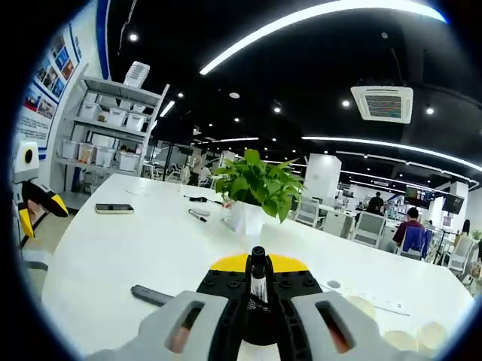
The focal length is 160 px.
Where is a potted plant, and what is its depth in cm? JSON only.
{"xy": [261, 187], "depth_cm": 55.4}
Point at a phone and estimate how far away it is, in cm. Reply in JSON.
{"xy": [121, 210], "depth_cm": 41.6}
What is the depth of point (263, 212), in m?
0.608
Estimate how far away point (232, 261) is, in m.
0.091
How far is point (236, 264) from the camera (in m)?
0.087
